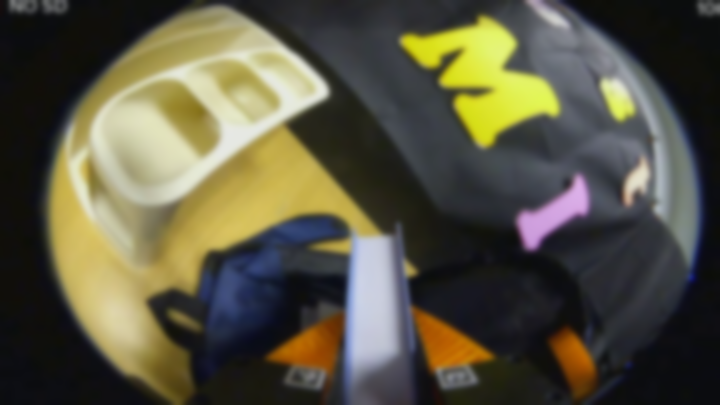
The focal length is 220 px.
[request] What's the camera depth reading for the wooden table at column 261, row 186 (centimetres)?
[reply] 32.0
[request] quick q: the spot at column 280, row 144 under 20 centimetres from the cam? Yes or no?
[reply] no
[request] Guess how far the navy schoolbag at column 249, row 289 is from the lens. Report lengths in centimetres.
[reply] 17.5
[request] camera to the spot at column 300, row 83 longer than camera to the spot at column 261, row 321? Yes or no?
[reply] yes
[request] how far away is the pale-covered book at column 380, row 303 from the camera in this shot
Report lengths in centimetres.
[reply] 11.9
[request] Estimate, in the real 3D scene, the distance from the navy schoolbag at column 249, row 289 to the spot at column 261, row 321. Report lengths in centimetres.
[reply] 3.9
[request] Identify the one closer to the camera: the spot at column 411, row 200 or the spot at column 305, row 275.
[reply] spot at column 305, row 275
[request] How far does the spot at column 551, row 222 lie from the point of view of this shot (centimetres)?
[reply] 41.4
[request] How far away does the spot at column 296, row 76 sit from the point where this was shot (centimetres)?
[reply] 19.0
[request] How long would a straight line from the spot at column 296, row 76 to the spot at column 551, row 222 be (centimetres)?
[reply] 66.5
